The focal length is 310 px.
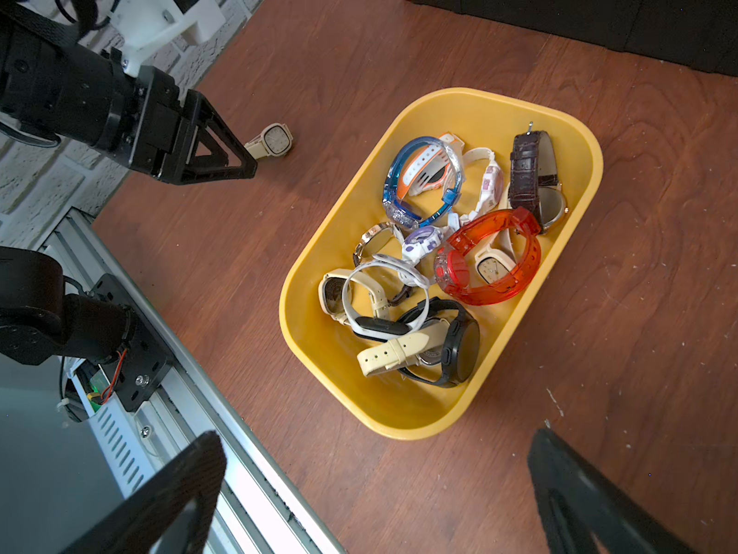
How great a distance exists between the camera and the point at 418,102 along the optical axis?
0.884 ft

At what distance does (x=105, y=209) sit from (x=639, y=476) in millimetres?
703

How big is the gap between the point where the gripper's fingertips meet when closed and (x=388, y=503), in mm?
182

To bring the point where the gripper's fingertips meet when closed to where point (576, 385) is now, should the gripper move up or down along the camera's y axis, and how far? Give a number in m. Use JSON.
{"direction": "down", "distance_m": 0.022}

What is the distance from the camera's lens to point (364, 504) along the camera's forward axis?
0.801 ft

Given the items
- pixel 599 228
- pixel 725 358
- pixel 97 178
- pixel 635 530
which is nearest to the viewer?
pixel 635 530

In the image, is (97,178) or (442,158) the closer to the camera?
(442,158)

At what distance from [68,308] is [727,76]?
64.4cm

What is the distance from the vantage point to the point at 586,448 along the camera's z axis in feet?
0.670

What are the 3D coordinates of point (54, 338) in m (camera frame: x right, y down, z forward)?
(-0.303, 0.055, 0.312)

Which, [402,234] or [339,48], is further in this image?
[339,48]

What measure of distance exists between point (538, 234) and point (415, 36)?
31.4 cm

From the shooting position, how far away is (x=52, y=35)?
20.4 cm

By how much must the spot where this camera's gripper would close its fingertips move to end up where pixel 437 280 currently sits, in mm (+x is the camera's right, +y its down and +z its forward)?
(50, -48, 147)

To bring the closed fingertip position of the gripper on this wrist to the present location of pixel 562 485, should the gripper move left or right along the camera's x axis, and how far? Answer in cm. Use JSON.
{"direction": "right", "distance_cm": 4.7}

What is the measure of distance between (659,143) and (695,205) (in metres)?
0.058

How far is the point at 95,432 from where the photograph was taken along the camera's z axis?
35.6cm

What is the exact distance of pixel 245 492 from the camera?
0.920 feet

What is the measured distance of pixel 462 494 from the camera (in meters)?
0.223

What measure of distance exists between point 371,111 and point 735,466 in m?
0.414

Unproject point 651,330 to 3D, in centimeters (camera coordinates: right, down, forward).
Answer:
(20.0, 3.5, 21.2)

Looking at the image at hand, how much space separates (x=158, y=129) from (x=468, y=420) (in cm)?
31.3

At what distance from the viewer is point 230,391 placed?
1.052ft

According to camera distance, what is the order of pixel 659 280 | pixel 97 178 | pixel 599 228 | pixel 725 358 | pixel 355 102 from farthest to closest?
pixel 97 178, pixel 355 102, pixel 599 228, pixel 659 280, pixel 725 358

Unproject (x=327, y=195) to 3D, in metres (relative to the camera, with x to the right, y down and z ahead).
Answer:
(-0.047, -0.087, 0.357)

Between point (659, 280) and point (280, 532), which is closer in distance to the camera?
point (659, 280)

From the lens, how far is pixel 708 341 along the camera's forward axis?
0.653ft
